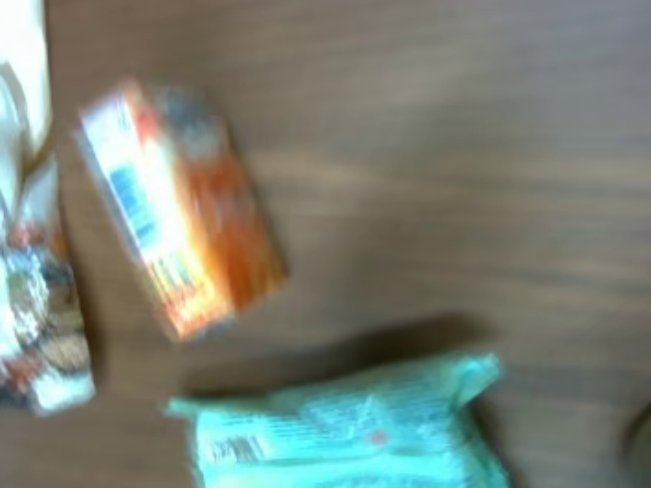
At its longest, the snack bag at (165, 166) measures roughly 7 cm.
